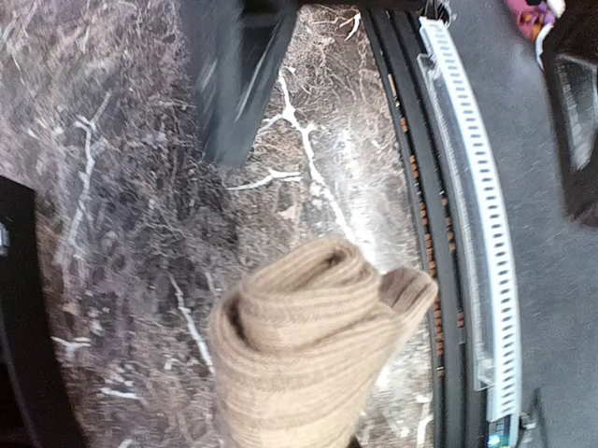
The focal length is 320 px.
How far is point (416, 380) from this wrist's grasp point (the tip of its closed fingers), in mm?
254

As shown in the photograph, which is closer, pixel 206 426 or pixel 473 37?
pixel 206 426

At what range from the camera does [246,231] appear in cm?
29.5

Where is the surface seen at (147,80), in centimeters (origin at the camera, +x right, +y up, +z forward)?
(-16.1, 16.2, 30.9)

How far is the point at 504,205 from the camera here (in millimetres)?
322

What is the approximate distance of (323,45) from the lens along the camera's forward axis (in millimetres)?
335

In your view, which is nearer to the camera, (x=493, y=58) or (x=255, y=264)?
(x=255, y=264)

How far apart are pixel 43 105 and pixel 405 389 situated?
527 millimetres

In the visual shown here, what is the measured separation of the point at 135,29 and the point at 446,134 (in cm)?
40.0

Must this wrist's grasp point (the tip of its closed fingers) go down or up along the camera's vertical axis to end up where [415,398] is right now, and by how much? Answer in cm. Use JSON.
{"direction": "down", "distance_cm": 12.5}

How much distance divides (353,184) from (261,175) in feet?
0.298

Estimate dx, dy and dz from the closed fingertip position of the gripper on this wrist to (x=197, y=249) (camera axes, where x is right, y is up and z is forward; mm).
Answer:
(-89, 31, 196)

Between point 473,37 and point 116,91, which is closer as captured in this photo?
point 116,91

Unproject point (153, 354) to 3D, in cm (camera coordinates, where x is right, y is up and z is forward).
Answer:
(-13.1, -12.2, 26.9)

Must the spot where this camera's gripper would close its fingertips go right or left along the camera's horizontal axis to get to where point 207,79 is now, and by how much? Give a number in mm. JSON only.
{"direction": "left", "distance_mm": 23}

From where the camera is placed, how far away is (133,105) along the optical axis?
304mm

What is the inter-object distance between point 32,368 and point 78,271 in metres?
0.110

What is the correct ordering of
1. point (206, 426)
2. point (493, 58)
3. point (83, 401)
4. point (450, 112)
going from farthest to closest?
point (493, 58)
point (450, 112)
point (83, 401)
point (206, 426)

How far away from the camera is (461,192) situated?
1.044 feet

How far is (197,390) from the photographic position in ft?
0.877

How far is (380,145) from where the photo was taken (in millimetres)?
320

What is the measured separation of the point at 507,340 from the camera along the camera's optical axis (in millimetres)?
298

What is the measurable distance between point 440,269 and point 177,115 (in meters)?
0.315

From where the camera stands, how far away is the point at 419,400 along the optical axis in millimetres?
283

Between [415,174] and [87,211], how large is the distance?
344 mm

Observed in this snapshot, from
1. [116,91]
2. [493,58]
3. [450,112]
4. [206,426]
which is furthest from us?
[493,58]

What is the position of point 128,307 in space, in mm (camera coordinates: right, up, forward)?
(-156, -79, 273)
